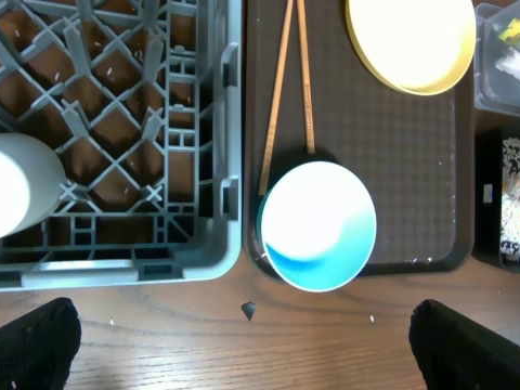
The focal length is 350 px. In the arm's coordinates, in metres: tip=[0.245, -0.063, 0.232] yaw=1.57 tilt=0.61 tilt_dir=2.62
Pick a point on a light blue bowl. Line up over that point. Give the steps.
Light blue bowl: pixel (316, 215)
Going straight down, the gripper lands at: (154, 248)
Gap right in the picture ≈ 0.164 m
Gap up in the picture ≈ 0.031 m
Picture right, in the arm's axes = (cos(yaw), sin(yaw)) = (cos(1.57), sin(1.57)) = (0.001, 1.000)
Picture up, in the arm's axes = (-sin(yaw), cos(yaw)) = (-1.000, 0.001)
Move = gap right × picture right + gap up × picture up = 0.164 × (0.001, 1.000) + 0.031 × (-1.000, 0.001) = (-0.031, 0.164) m
New position = tip + move = (0.245, -0.063) + (-0.031, 0.164) = (0.214, 0.101) m
Length of the move = √((-0.031)² + 0.164²) = 0.167 m
Lined up before the move (within 0.02 m)? 0.167 ≥ 0.02, so no
